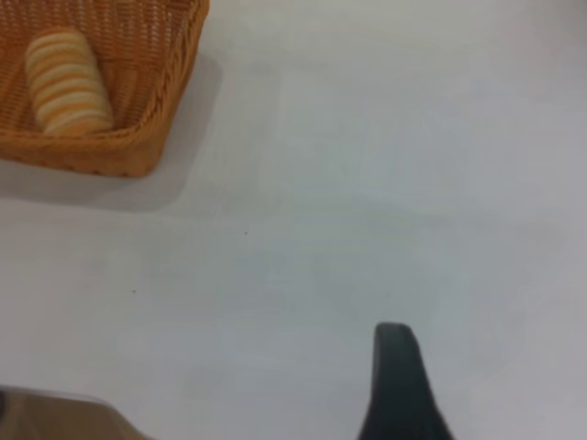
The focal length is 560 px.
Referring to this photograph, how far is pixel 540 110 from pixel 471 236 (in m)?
0.168

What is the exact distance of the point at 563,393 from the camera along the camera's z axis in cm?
41.7

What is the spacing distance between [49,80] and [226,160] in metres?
0.164

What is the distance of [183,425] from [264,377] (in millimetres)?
66

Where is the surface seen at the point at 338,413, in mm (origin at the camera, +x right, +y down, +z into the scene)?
(37, 138, 407)

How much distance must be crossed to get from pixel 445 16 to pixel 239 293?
392mm

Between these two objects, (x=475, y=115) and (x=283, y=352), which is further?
(x=475, y=115)

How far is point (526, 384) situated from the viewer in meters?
0.420

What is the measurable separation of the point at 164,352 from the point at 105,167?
166 millimetres

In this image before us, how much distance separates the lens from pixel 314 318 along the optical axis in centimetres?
44.2

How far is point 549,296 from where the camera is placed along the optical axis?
1.498ft

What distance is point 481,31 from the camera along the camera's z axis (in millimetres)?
607

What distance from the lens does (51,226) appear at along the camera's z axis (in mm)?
472

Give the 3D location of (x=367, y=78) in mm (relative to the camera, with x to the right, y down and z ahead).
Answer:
(80, -149, 568)

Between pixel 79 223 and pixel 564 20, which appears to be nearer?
pixel 79 223

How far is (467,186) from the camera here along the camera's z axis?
508 millimetres

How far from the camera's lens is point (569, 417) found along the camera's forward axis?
1.341 ft

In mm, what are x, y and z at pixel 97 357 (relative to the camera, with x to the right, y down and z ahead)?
(-143, 100, 422)

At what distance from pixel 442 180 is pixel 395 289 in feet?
0.394

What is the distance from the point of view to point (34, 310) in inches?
17.27

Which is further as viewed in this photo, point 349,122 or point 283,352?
point 349,122
